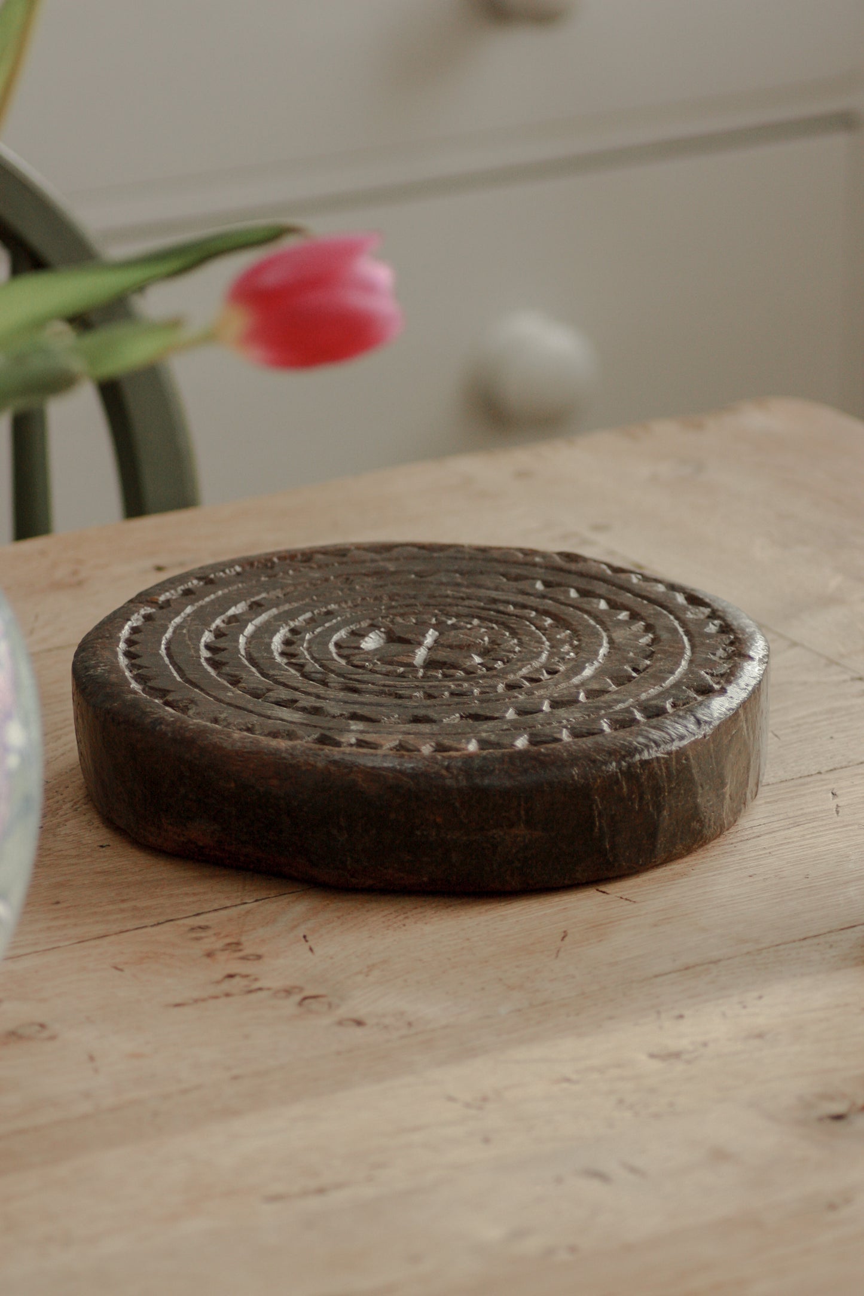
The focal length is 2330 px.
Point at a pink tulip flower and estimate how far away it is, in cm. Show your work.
Location: (311, 305)
Edge pixels: (215, 329), (391, 284)
Span in the image = sqrt((391 - 215)^2 + (329 - 284)^2) = 182 px
True span ≈ 4.8 cm
Depth = focal length * true span / span in the image = 2330 * 4.8 / 182 = 61.5 cm
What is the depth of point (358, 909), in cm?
80.7
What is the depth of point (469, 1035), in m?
0.727
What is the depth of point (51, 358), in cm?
60.4
